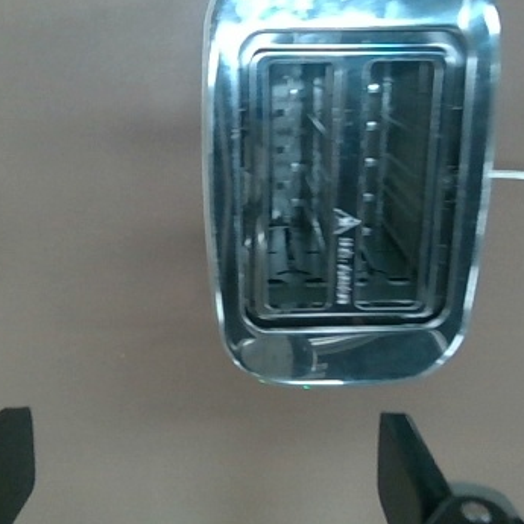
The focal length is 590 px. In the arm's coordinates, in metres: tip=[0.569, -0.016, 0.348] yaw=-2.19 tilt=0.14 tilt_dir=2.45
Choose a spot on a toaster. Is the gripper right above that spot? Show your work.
Toaster: at (351, 163)
Spot straight below the gripper: (230, 241)
Offset right in the picture ≈ 0.066 m
Offset up in the picture ≈ 0.043 m
Picture right, in the arm's axes = (cos(yaw), sin(yaw)) = (cos(-2.19), sin(-2.19)) = (-0.580, -0.814)
Picture up, in the arm's axes = (-sin(yaw), cos(yaw)) = (0.814, -0.580)
Move = offset right × picture right + offset up × picture up = 0.066 × (-0.580, -0.814) + 0.043 × (0.814, -0.580) = (-0.003, -0.079) m
New position = tip + move = (0.569, -0.016) + (-0.003, -0.079) = (0.566, -0.095) m
Length of the move = √((-0.003)² + (-0.079)²) = 0.079 m
Lined up (within 0.02 m)? 0.079 ≥ 0.02, so no
